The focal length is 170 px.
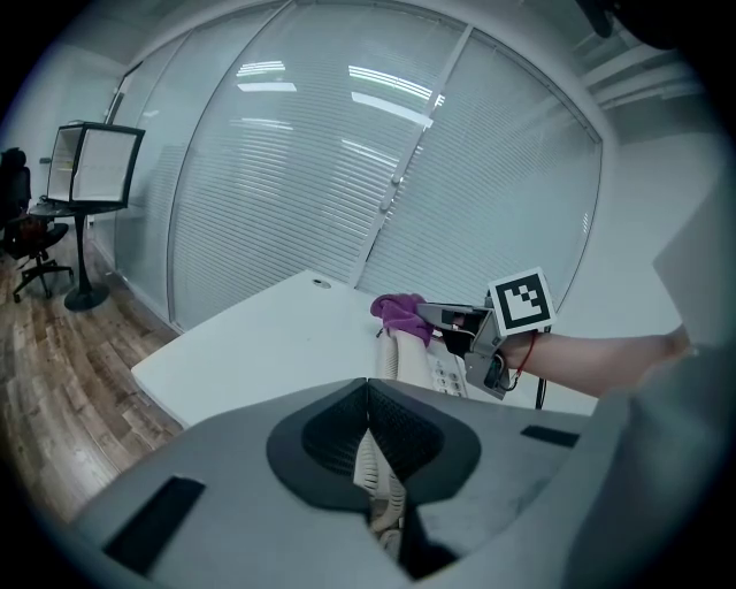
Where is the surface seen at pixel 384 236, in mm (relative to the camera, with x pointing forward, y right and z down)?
(643, 65, -219)

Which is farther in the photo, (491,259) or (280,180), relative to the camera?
(491,259)

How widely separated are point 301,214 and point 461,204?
62.4 cm

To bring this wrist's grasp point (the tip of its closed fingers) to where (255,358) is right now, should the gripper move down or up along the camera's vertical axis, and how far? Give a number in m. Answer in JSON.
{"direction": "down", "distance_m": 0.036}

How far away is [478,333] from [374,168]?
2.095ft

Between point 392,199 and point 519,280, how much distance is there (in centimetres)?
53.6

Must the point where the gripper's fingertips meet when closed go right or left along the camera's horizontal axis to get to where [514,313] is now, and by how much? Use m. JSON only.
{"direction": "right", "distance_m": 0.149}

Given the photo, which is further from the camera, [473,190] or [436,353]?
[473,190]

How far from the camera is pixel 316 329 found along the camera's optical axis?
0.334 m

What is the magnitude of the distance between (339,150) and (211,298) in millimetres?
937

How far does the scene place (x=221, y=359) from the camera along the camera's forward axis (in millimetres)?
177

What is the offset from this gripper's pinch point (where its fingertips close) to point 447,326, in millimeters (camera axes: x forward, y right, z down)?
(118, 104, -8)

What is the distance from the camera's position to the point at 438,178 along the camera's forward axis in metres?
0.565

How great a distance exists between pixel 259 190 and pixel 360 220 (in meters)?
0.444

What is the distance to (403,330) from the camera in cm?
28.5

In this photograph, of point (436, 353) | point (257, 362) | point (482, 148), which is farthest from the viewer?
point (482, 148)

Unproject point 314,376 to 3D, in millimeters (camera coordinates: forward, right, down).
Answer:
(226, -75, 117)

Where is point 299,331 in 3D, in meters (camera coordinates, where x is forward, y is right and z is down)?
(0.304, -0.125, 0.070)

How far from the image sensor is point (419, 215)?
2.012ft

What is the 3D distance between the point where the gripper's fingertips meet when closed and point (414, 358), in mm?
139

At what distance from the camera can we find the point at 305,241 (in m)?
0.643

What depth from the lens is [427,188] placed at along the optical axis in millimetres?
579

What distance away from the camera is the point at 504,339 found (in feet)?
0.517

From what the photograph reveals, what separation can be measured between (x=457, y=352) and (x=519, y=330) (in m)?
0.129

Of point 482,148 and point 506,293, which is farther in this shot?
point 482,148

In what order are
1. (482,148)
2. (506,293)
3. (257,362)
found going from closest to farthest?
(506,293), (257,362), (482,148)

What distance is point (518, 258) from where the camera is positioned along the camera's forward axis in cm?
63.5
